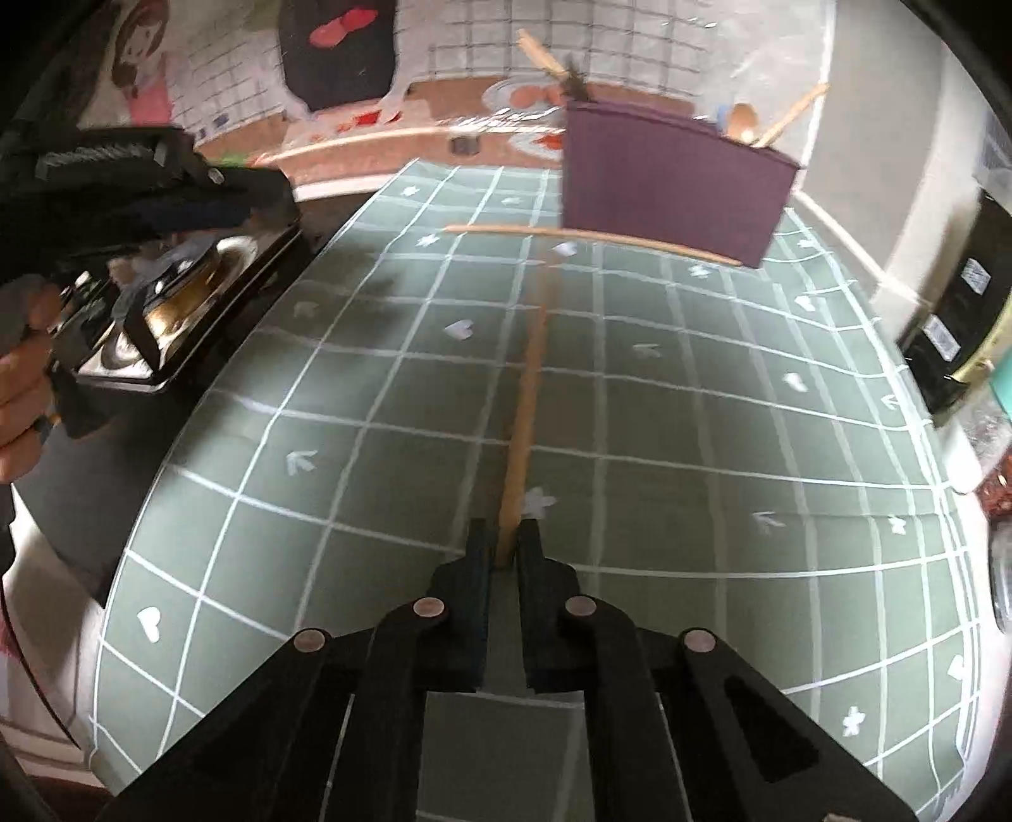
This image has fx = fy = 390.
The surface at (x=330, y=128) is 0.073 m above the work surface.
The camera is 0.132 m above the work surface.
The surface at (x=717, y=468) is 0.000 m above the work surface.
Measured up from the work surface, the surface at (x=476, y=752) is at 0.000 m.
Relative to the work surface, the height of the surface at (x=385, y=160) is 0.020 m.
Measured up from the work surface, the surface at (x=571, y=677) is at 0.051 m.
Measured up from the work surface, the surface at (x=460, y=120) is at 0.062 m.
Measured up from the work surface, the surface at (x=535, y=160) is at 0.017 m.
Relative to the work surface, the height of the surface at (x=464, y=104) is 0.082 m.
